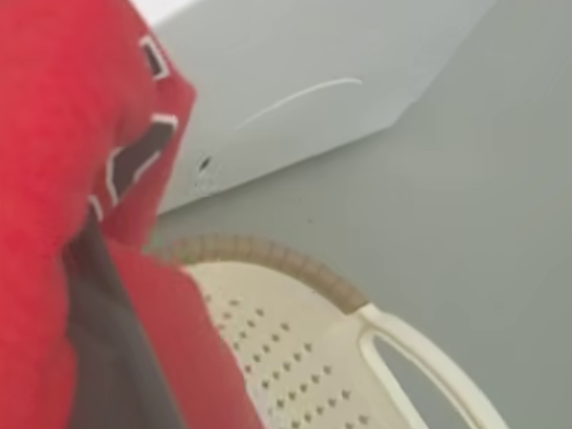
> Quick one: the spot at (200,255) nearer the lens than the spot at (544,321)? (Y/N)
Y.
> For this image, is the spot at (395,278) less than 1 metre away from the camera? (Y/N)
Y.
> Work out which of the spot at (395,277) and the spot at (237,141) is closer to the camera.
The spot at (237,141).
> From this vantage point, how far off is the spot at (470,179)? Measure in m.
0.580 metres.
